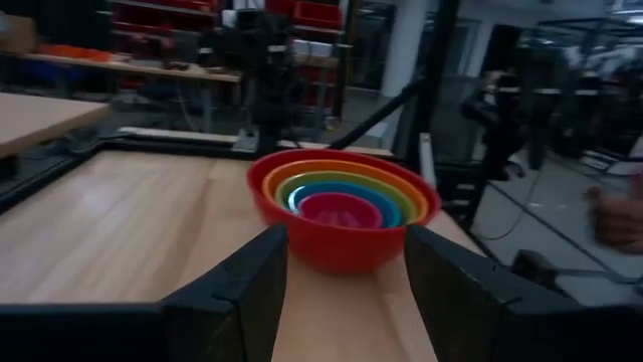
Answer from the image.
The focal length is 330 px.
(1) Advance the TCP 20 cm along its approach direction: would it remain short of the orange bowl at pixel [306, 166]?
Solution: Yes.
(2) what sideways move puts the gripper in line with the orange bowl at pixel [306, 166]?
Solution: Something like 3.8 cm left.
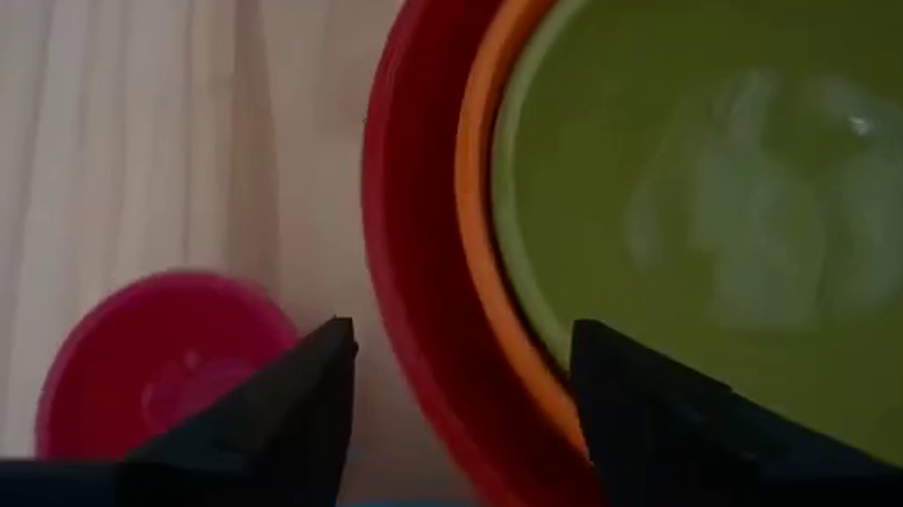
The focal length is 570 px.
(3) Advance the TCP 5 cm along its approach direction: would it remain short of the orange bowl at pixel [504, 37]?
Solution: Yes.
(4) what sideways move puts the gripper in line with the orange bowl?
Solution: Something like 1.4 cm right.
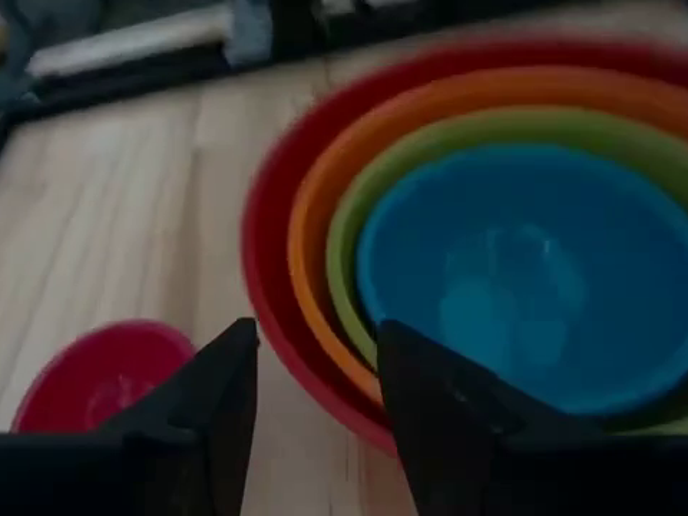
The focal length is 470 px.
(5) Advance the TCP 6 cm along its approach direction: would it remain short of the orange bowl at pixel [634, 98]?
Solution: Yes.
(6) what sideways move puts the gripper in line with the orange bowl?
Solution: Something like 16.4 cm right.
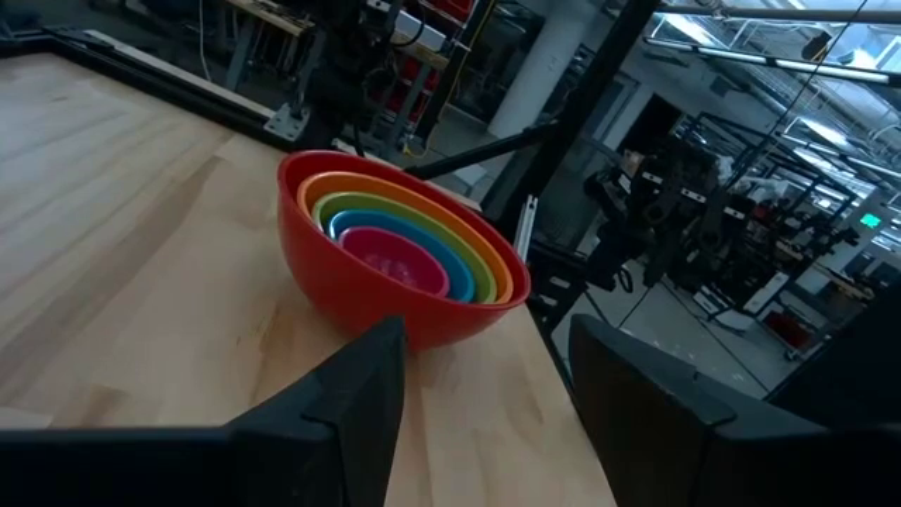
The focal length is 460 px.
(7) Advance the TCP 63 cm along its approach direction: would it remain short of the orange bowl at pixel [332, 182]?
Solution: No.
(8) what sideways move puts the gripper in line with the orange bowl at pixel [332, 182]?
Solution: Something like 13.5 cm left.
